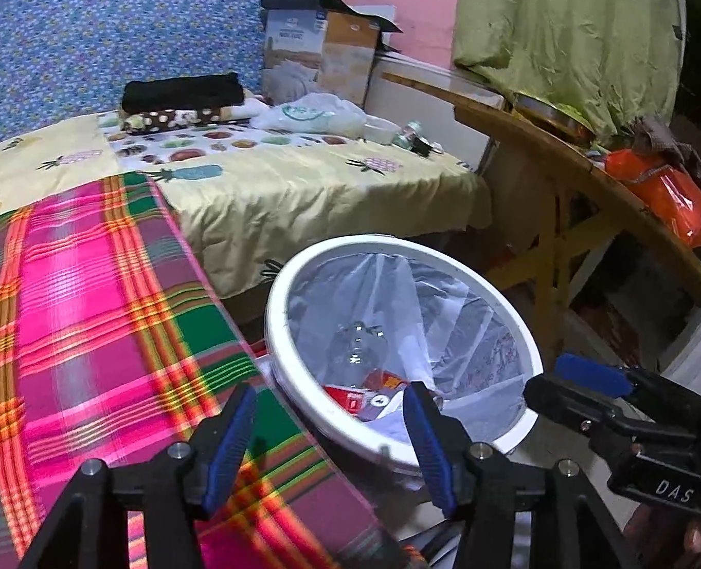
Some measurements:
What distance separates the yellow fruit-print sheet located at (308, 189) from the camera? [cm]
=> 61.0 cm
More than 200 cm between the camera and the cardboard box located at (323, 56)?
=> No
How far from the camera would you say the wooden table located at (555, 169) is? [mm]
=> 468 mm
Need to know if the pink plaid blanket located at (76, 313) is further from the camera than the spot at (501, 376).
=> No
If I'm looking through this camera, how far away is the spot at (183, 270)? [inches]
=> 9.0 in
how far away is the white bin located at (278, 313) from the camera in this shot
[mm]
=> 213 mm
